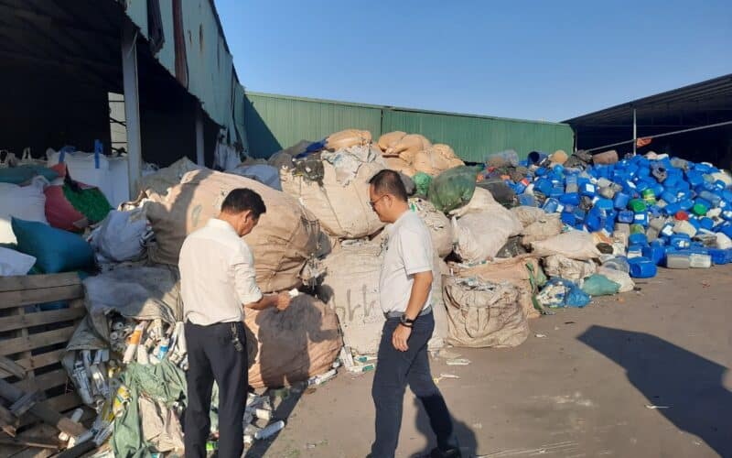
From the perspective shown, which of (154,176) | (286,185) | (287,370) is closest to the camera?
(287,370)

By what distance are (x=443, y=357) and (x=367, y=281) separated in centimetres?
94

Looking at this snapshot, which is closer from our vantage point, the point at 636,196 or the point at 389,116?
the point at 636,196

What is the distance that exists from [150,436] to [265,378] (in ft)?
2.69

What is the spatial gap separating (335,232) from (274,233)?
1436 mm

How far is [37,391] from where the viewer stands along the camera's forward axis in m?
2.45

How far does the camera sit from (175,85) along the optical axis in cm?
719

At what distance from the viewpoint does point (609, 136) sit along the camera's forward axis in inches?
661

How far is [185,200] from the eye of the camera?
10.5 feet

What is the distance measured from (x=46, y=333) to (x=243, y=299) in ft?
4.48

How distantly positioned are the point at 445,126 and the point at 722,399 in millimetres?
12812

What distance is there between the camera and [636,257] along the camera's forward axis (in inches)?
285

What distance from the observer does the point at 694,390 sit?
3209 mm

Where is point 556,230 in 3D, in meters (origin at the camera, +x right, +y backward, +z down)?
(2.68, -6.30, 0.02)

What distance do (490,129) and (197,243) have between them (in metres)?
15.0

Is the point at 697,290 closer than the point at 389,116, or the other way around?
the point at 697,290

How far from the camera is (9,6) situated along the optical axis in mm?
4551

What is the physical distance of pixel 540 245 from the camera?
19.4ft

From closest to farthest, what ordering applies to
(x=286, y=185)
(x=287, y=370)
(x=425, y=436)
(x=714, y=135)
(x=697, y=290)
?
(x=425, y=436) < (x=287, y=370) < (x=286, y=185) < (x=697, y=290) < (x=714, y=135)

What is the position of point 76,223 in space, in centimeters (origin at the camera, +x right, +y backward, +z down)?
(-229, -354, -5)

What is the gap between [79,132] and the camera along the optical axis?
9719 millimetres

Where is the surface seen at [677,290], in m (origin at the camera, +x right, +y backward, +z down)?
(4.31, -6.19, 0.85)

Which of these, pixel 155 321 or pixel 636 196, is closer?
pixel 155 321
